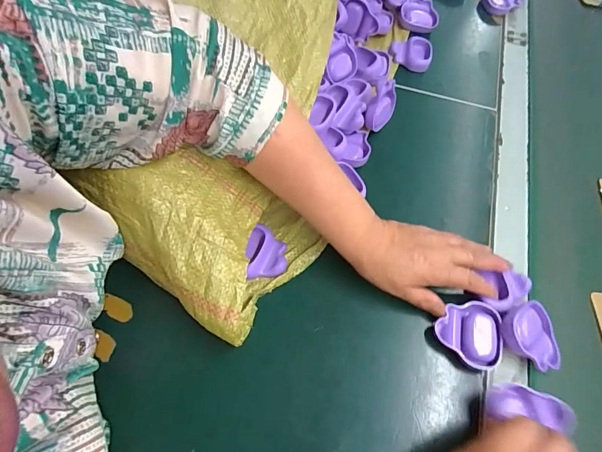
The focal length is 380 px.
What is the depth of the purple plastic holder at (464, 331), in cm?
37.3
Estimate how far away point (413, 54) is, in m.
0.59
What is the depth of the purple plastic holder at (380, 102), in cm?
50.0
